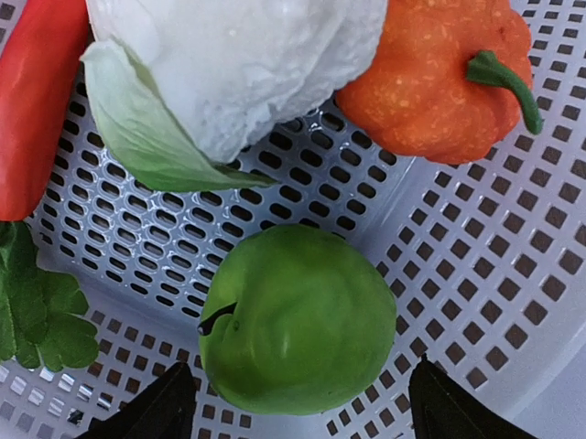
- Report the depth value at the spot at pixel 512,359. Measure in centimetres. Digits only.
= 8.0
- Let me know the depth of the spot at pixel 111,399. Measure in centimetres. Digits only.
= 11.1
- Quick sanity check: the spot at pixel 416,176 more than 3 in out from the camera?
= yes
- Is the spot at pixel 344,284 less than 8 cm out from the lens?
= no
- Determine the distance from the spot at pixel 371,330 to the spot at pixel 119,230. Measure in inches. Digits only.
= 4.9
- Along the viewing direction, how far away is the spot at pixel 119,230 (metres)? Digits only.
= 0.139
